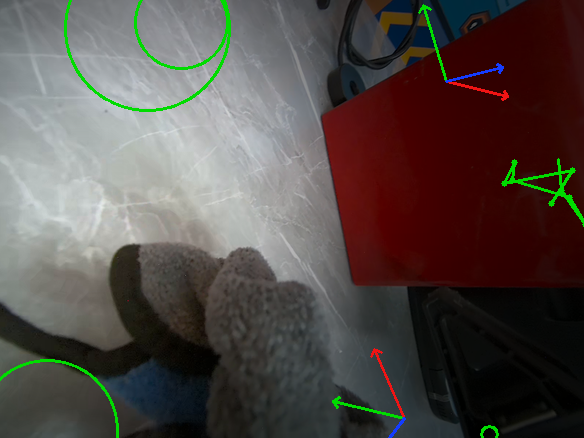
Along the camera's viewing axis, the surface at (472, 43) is 190 millimetres out.
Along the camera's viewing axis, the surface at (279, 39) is 249 millimetres out.
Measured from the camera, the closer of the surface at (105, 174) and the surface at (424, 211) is the surface at (105, 174).
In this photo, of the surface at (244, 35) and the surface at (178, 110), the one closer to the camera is the surface at (178, 110).
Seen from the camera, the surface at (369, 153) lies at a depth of 245 millimetres.
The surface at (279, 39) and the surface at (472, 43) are 167 millimetres apart.
